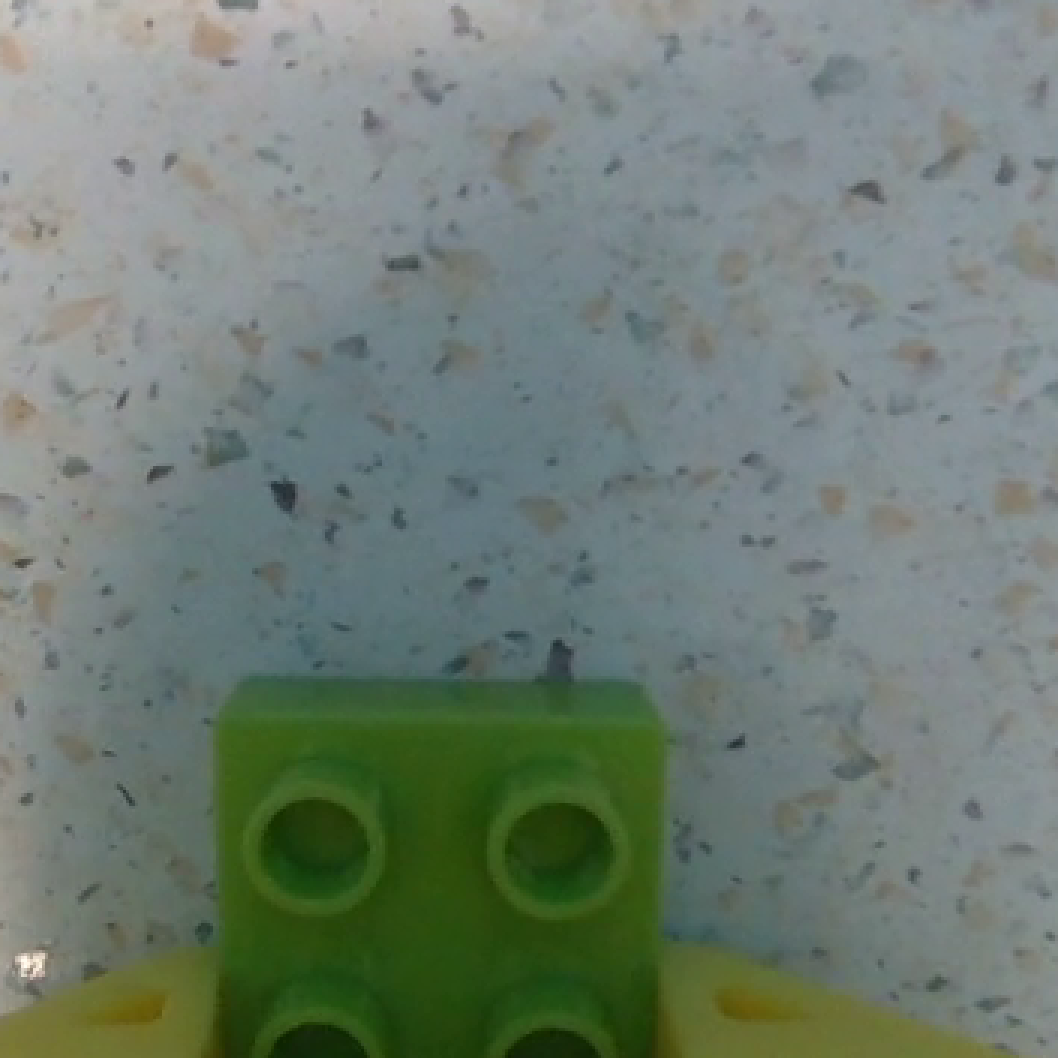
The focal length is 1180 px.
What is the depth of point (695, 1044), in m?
0.075
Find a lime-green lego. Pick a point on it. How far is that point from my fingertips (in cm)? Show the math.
Where the fingertips would meet: at (439, 1011), depth ~ 9.3 cm
Lime-green lego: at (440, 849), depth ~ 8.0 cm
Forward = object depth - fingertip depth = 8.0 - 9.3 = -1.3 cm
Right of the fingertips ~ 0.0 cm
Down from the fingertips ~ -1.6 cm
Distance = sqrt(forward**2 + right**2 + down**2) = sqrt((-1.3)**2 + 0.0**2 + (-1.6)**2) = 2.1 cm
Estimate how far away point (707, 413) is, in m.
0.086
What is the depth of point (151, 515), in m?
0.088
